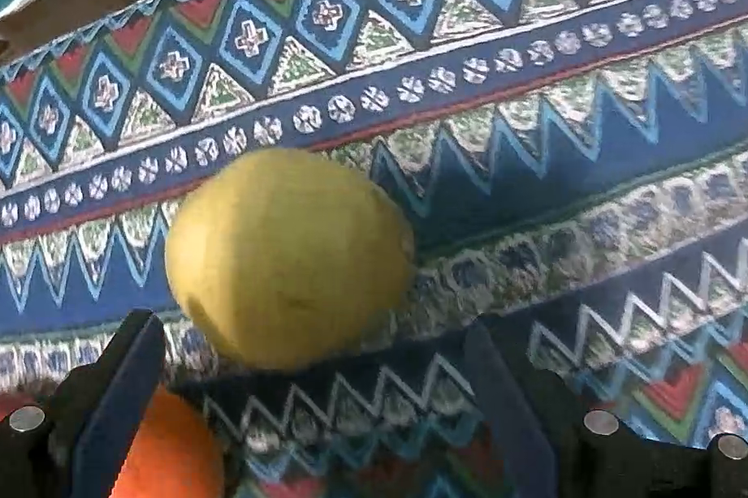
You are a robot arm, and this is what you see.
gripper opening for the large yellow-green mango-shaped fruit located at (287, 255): 6.4 cm
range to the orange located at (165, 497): 12.5 cm
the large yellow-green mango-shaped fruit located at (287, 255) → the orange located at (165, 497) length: 8.4 cm
